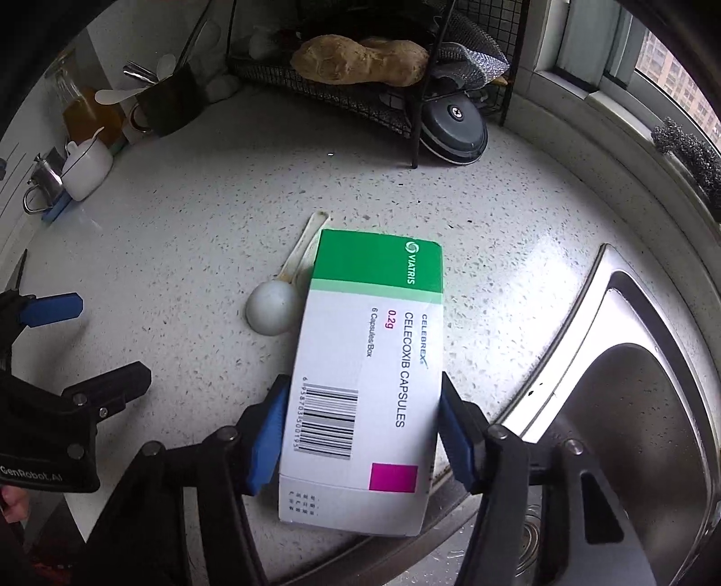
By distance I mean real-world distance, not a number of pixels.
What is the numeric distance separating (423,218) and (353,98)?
0.128m

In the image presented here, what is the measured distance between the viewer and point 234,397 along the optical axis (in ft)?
0.398

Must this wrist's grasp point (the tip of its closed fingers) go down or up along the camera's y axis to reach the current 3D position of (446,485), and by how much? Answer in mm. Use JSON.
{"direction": "down", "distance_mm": 44}

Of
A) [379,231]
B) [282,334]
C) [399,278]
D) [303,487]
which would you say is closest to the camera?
[303,487]

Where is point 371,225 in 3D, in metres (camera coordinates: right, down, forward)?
(0.005, -0.049, 0.160)

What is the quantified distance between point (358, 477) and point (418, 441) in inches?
0.97

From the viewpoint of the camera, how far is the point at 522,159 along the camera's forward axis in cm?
19.1

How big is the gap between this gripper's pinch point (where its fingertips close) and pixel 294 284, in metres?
0.063

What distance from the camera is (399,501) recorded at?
79 millimetres

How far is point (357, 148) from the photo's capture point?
195mm

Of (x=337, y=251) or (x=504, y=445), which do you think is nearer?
(x=504, y=445)

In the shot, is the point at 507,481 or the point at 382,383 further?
the point at 382,383

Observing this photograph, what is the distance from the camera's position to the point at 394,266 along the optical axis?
0.114 metres

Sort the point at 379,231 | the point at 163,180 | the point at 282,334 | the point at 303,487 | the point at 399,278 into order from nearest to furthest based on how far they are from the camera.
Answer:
the point at 303,487
the point at 399,278
the point at 282,334
the point at 379,231
the point at 163,180

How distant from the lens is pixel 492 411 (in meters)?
0.114

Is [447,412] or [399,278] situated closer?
[447,412]

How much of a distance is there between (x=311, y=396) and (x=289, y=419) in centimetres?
1.2

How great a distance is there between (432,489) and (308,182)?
201mm

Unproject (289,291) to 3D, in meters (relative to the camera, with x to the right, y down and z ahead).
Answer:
(-0.037, -0.007, 0.134)

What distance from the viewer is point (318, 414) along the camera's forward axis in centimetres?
9.1

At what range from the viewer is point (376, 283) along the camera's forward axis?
0.365 ft

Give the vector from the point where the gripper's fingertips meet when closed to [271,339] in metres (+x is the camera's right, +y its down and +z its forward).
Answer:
(-0.047, -0.020, 0.004)

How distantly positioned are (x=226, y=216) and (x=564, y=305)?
0.763 feet

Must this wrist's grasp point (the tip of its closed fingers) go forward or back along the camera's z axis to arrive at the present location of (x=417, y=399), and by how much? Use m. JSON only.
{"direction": "back", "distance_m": 0.036}

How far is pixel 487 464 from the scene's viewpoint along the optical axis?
6.3cm

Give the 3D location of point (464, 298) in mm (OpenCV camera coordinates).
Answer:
(54, -4, 138)
